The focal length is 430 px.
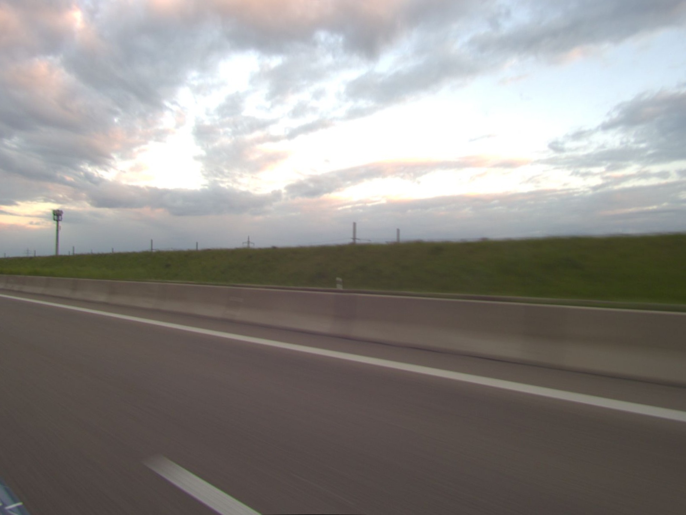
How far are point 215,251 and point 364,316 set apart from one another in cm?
4999

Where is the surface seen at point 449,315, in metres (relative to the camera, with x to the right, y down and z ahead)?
(1.68, 0.89, 6.95)

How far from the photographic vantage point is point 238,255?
50764 mm

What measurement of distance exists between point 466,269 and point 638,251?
9704mm

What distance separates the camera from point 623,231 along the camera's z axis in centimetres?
2857

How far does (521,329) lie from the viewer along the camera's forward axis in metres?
6.27

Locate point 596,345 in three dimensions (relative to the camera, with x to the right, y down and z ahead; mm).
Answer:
(3240, 1095, 5692)

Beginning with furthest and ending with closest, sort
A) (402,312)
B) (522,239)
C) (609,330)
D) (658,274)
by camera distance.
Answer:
(522,239), (658,274), (402,312), (609,330)

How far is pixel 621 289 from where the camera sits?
77.6 feet

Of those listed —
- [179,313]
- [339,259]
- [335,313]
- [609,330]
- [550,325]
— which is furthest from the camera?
[339,259]

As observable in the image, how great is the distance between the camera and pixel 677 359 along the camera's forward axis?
17.0ft

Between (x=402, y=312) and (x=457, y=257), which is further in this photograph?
(x=457, y=257)

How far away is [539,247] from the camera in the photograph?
29881mm

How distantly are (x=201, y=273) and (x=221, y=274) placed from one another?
4.36 m

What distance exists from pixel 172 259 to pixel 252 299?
53520mm

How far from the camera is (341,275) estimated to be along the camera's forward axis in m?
36.4

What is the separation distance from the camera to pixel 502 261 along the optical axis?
29.8 metres

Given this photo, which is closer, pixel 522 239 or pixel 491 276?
pixel 491 276

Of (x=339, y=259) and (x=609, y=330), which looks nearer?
(x=609, y=330)

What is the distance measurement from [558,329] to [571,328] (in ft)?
0.53

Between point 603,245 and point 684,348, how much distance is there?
25.6 m

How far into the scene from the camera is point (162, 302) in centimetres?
1241

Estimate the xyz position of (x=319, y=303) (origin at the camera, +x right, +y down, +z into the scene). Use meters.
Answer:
(-0.48, 0.90, 8.65)
